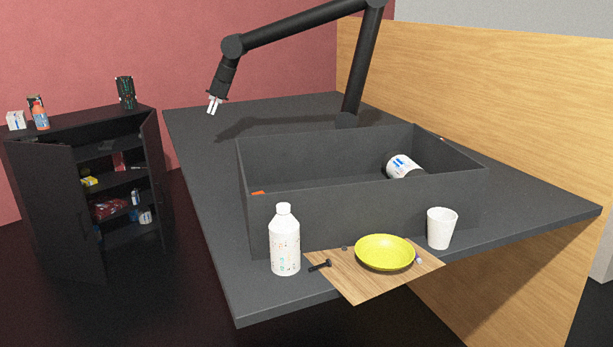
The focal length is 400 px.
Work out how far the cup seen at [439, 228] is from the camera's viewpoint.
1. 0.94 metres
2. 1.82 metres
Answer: 1
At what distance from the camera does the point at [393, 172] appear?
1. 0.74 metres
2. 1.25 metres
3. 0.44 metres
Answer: 2
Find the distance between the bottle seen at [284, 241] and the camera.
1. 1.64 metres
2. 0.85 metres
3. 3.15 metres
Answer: 2
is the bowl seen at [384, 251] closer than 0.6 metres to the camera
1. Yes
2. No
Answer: 2
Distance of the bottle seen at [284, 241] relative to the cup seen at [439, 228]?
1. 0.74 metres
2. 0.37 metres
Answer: 2
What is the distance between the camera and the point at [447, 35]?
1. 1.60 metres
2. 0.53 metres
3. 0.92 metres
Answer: 1
